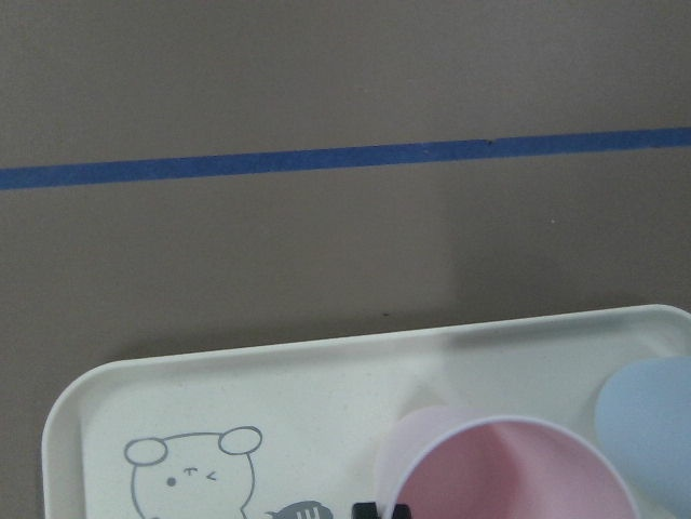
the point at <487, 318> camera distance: 239 millimetres
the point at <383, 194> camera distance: 241 millimetres
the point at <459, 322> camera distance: 238 millimetres
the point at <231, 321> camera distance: 230 millimetres
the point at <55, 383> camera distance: 222 millimetres
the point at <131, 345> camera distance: 226 millimetres
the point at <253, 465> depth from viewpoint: 224 millimetres
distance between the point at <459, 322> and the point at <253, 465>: 114 millimetres
